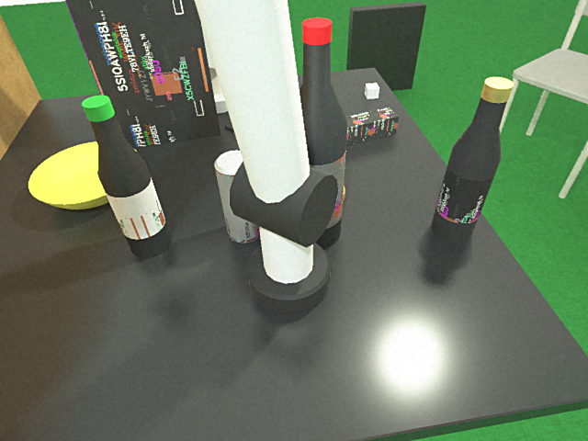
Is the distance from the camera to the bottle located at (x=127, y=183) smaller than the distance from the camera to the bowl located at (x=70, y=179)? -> Yes
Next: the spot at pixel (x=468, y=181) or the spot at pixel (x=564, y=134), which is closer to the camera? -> The spot at pixel (x=468, y=181)
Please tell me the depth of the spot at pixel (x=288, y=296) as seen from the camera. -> Roughly 0.496 metres
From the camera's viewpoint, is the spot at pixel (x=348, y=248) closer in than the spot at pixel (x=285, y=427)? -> No
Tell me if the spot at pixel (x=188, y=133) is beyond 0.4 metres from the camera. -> Yes
